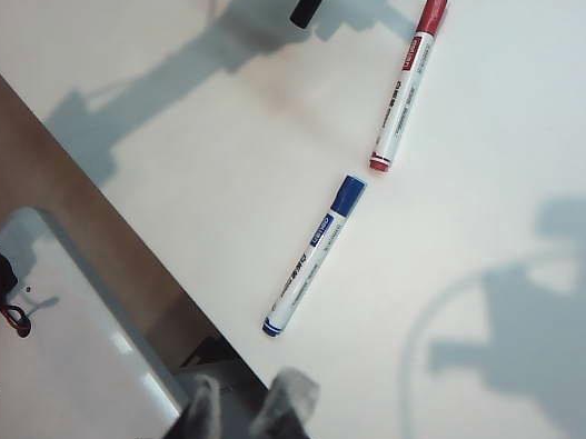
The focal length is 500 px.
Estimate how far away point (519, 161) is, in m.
0.371
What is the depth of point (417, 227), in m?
0.390
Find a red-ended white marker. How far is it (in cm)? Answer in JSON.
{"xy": [417, 53], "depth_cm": 39.6}
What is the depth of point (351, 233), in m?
0.407
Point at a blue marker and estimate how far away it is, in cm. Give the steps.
Pixel: (350, 189)
Opposite edges: (269, 334), (357, 179)
Size in pixels = sqrt((357 - 269)**2 + (334 - 179)**2) = 178 px
True size ~ 14.4 cm
Distance = focal length * true size / size in pixels = 500 * 14.4 / 178 = 40.4 cm
